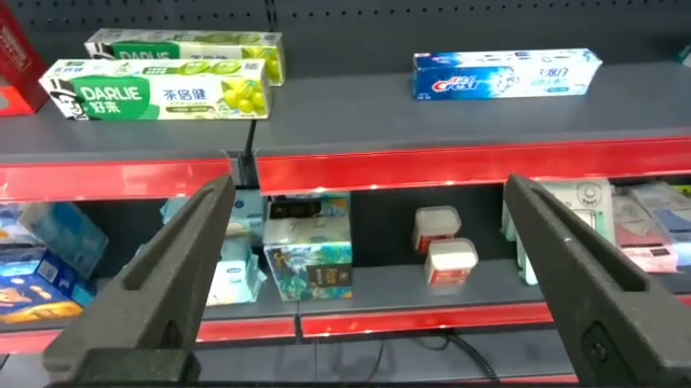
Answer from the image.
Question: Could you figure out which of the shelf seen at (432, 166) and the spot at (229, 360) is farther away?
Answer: spot at (229, 360)

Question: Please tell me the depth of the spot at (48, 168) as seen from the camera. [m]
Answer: 0.345

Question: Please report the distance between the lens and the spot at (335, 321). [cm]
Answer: 67.0

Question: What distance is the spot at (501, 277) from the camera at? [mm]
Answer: 701

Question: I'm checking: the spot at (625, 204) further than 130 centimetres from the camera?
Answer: no

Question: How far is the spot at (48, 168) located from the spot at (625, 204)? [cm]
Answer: 101.1

